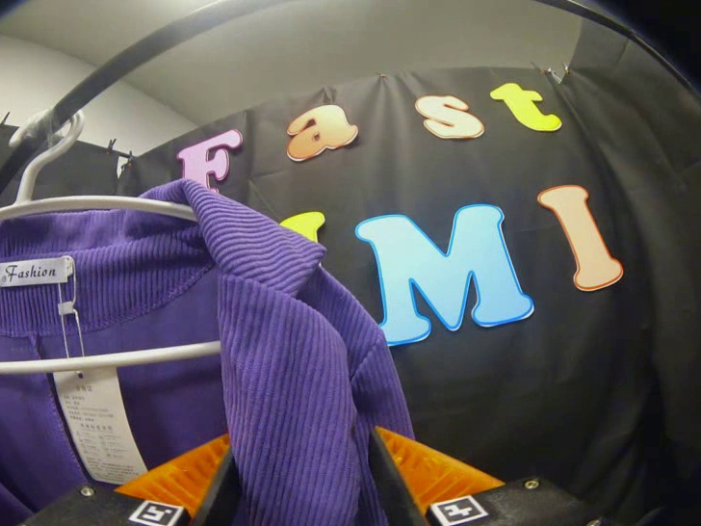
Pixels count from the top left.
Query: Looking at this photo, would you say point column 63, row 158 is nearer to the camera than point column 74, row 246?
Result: no
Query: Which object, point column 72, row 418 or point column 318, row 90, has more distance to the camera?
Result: point column 318, row 90
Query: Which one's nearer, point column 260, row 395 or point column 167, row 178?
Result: point column 260, row 395
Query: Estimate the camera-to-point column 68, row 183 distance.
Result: ~77.7 cm
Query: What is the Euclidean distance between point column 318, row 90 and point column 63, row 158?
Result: ~105.5 cm
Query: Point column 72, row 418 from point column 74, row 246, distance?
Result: ~11.1 cm
